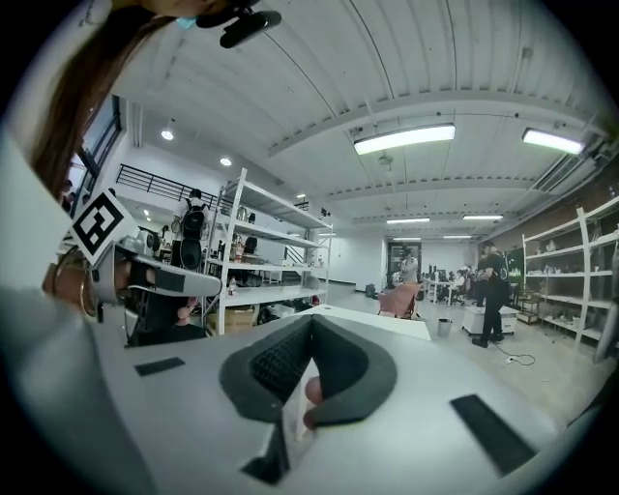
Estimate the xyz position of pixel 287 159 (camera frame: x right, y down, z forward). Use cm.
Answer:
(-43.6, -156.8, 249.9)

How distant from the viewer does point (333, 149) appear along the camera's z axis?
7.176ft

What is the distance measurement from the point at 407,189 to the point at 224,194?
3409 mm

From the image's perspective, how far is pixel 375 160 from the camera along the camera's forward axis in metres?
2.281

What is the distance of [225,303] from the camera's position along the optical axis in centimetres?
120.9

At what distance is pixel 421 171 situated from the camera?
225.9 cm

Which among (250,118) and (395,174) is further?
(395,174)

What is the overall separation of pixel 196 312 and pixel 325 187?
3559 mm

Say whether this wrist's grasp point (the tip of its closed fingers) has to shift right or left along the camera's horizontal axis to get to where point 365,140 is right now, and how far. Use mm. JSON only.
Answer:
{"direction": "right", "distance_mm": 658}

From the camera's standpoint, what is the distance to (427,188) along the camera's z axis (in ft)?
8.099

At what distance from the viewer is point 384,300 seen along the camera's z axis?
2593 mm

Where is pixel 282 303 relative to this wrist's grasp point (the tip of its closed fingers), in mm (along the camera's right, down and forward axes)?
(-501, 1054, 2384)

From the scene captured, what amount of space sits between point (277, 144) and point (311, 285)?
104.21 inches

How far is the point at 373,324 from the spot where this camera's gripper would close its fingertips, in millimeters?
965

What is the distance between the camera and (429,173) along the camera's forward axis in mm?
2229

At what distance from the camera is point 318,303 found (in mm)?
3081

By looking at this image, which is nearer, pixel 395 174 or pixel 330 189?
pixel 395 174

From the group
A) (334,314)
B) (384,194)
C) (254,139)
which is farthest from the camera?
(384,194)

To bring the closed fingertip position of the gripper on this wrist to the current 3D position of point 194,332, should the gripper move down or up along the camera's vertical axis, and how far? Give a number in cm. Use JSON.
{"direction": "down", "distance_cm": 68.0}

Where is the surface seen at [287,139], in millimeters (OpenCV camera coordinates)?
(-366, -1619, 1999)

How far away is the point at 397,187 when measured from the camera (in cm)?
281.5

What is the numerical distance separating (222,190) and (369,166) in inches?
100.68

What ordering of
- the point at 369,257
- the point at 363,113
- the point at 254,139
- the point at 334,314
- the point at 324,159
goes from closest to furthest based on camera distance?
the point at 334,314
the point at 363,113
the point at 254,139
the point at 324,159
the point at 369,257

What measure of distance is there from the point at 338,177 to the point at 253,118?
2009mm

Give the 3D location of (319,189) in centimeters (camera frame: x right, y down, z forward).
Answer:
(22.1, -134.6, 353.8)

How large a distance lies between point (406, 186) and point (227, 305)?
3.723 m

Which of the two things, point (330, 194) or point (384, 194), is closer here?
point (384, 194)
